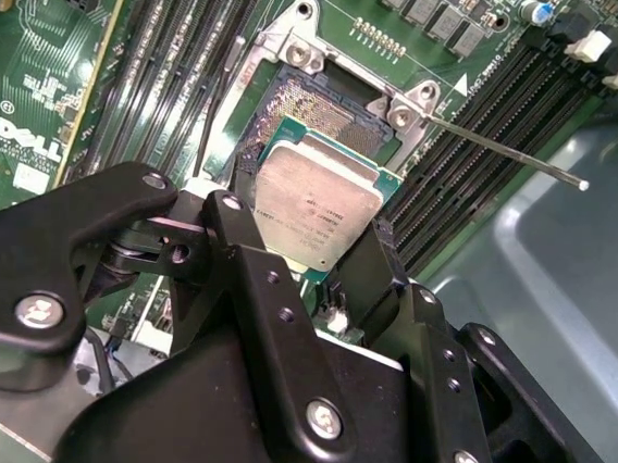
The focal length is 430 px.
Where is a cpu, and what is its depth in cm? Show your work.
Position in the image: (314, 197)
Endpoints: (258, 168), (363, 229)
Span in pixels = √((363 - 258)² + (229 - 168)²) = 121 px
True span ≈ 4.4 cm
Distance from the camera = focal length × true span / span in pixels = 430 × 4.4 / 121 = 15.6 cm
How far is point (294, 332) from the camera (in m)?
0.076
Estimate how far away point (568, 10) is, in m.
0.147
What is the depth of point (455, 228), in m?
0.197
